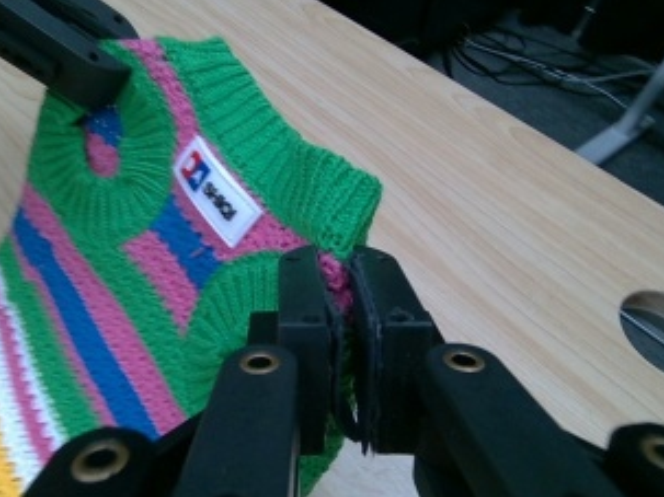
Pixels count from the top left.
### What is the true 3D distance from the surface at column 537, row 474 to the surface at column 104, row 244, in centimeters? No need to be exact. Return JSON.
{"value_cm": 15}

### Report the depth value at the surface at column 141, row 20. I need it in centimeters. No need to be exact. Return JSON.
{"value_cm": 37}

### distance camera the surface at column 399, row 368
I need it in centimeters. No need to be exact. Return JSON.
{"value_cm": 8}

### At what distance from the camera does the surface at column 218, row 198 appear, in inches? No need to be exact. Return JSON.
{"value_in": 5}

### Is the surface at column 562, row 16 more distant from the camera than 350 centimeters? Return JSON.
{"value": false}

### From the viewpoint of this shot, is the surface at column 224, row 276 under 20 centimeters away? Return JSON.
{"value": true}

